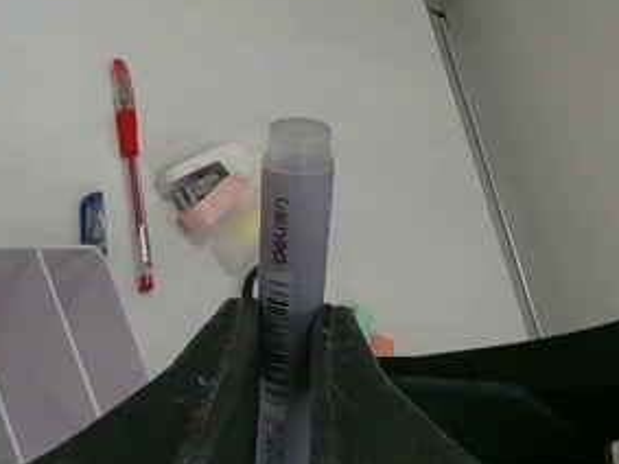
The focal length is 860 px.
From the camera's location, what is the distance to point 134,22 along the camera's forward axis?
22.04 inches

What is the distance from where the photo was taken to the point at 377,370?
4.31 inches

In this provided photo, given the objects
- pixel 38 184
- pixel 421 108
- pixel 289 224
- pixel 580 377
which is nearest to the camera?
pixel 289 224

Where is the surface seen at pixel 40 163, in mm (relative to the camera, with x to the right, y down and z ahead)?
(-145, -37, 463)

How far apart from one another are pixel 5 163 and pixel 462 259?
0.429m

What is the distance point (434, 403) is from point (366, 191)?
0.496m

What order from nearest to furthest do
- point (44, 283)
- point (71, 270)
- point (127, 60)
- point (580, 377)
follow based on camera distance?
1. point (580, 377)
2. point (44, 283)
3. point (71, 270)
4. point (127, 60)

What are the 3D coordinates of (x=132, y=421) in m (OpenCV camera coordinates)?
(-0.019, 0.020, 0.092)

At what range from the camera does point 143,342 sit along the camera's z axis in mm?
467

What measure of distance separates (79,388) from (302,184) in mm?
224

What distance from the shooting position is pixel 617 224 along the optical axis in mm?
855

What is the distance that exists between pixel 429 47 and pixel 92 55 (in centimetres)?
43.4

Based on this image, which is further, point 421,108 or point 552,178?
point 552,178

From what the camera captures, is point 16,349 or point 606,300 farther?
point 606,300

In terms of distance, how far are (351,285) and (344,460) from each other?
539mm

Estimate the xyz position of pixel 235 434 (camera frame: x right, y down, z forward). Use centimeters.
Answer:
(-0.9, 2.5, 10.7)

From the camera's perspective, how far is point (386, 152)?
2.383 feet

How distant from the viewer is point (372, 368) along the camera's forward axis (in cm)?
11.0

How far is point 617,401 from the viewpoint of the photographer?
0.614 feet

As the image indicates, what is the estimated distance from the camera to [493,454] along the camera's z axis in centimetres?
19.3

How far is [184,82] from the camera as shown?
0.575 m

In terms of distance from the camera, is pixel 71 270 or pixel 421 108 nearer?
pixel 71 270

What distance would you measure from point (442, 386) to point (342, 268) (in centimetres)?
43.0
